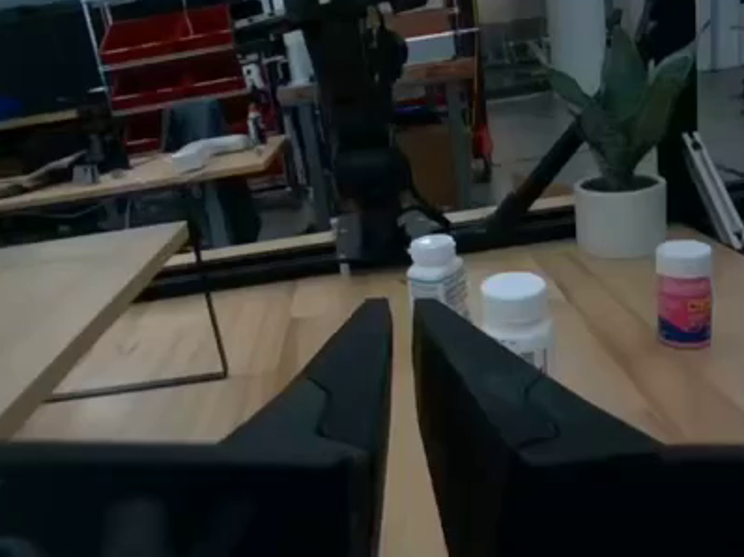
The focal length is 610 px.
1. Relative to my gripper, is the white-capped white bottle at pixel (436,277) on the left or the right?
right
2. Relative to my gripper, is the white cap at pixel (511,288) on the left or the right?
right
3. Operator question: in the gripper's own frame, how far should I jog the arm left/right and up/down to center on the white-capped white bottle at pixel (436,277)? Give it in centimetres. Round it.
right: 6 centimetres, down: 17 centimetres
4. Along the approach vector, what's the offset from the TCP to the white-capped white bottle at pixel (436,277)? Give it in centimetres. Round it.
39 centimetres
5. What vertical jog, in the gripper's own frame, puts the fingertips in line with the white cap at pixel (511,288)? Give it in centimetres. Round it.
down: 12 centimetres
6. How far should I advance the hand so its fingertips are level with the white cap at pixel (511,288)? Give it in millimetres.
263 millimetres
